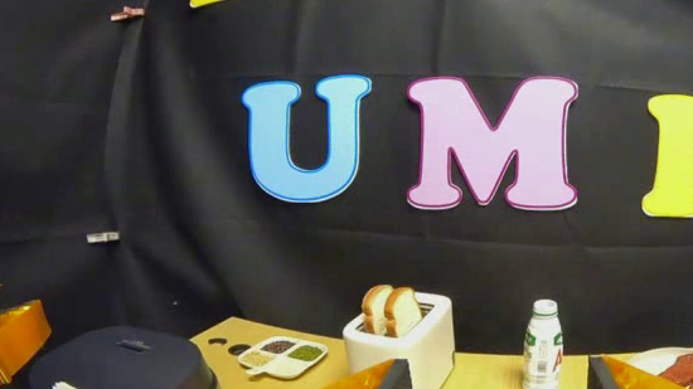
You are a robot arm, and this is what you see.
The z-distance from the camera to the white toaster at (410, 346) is 0.563 m.
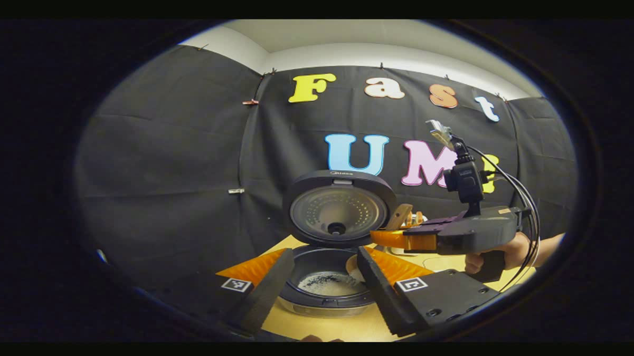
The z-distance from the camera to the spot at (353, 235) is 0.390 m.
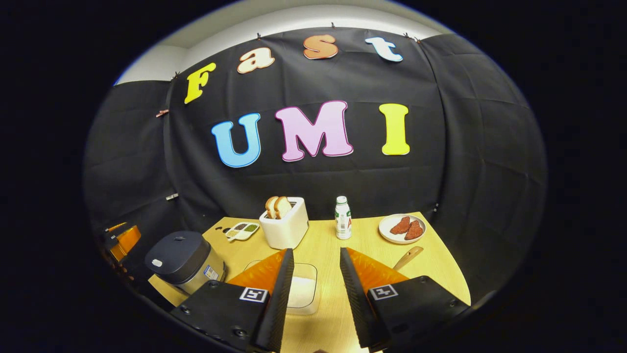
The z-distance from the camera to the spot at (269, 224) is 0.541 m.
